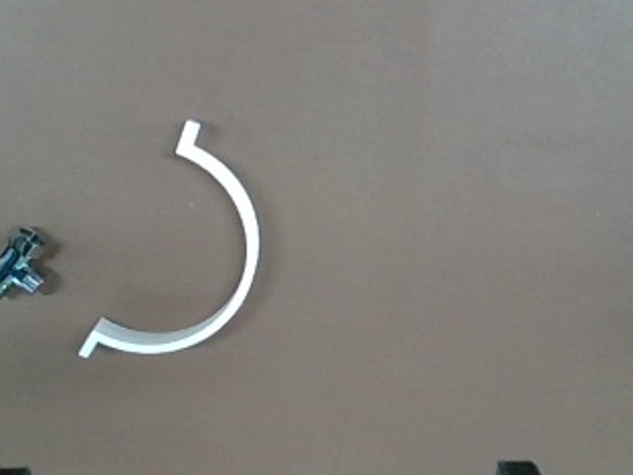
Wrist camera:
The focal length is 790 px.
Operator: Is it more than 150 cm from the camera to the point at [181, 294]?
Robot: no
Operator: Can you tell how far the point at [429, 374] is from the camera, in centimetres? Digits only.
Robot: 61.9
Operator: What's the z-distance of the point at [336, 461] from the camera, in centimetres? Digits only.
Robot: 63.2
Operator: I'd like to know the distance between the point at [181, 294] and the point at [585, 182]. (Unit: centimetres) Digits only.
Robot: 31.9
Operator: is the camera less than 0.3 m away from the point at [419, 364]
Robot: no
